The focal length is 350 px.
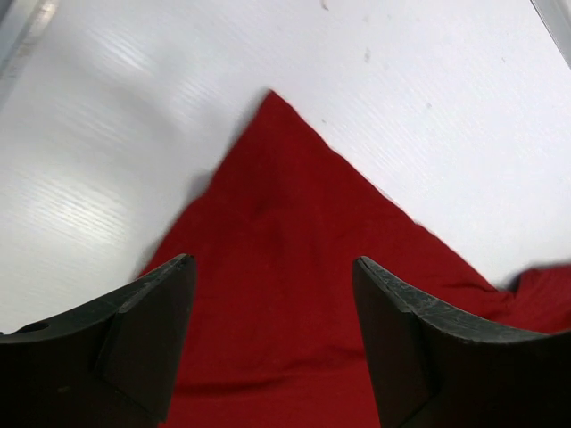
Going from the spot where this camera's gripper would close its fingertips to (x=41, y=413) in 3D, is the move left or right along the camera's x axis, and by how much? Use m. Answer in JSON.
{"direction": "left", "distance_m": 0.037}

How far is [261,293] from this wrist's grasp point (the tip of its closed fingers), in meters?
0.168

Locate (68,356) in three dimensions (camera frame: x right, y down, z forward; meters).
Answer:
(-0.039, 0.025, 0.062)

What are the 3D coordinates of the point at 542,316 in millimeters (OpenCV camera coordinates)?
(343, 131, 466)

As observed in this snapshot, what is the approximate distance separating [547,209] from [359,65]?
0.304 meters

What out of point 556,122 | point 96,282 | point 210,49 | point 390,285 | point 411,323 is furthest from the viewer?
point 556,122

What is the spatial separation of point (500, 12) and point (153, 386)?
37.5cm

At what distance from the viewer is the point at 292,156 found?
27.5 centimetres

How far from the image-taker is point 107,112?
22.7 cm

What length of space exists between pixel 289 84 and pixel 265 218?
10.5cm

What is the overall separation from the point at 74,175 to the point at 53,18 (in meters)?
0.093

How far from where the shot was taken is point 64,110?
21.9 cm

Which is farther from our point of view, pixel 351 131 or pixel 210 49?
pixel 351 131

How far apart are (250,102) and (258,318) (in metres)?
0.185

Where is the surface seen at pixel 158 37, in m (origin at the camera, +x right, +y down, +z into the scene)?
(-0.083, -0.116, 0.222)

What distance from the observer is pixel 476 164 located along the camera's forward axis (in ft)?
1.141

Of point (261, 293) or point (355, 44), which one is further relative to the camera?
point (261, 293)

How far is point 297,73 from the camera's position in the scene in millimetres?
259

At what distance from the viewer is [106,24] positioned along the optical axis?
0.211 metres

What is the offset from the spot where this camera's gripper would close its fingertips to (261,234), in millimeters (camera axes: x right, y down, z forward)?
(-16, -4, 139)

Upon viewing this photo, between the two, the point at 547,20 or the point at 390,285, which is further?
the point at 547,20

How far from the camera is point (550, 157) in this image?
0.379m

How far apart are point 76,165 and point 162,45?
9.8 centimetres

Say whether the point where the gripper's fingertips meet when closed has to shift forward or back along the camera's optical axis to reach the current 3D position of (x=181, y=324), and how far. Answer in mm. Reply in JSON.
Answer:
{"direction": "back", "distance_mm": 22}

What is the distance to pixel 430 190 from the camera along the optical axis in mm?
339

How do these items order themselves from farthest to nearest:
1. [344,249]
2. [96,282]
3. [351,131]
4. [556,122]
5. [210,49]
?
[556,122], [344,249], [351,131], [96,282], [210,49]

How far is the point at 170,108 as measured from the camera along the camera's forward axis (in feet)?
0.783
